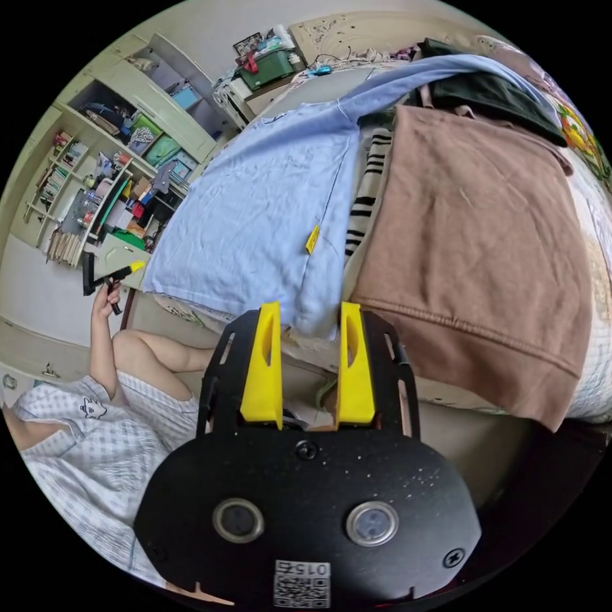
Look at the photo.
pixel (410,299) distance from lens - 130 mm
distance pixel (223,195) to pixel (285,276) - 280 mm
pixel (223,195) camera range - 334 mm
pixel (246,371) camera range - 74 mm
pixel (285,276) camera range - 207 mm
pixel (468,295) z-depth - 108 mm
true distance pixel (468,295) to pixel (466,212) - 80 mm
farther object (pixel (265,473) | pixel (466,212)) - Pixel (466,212)
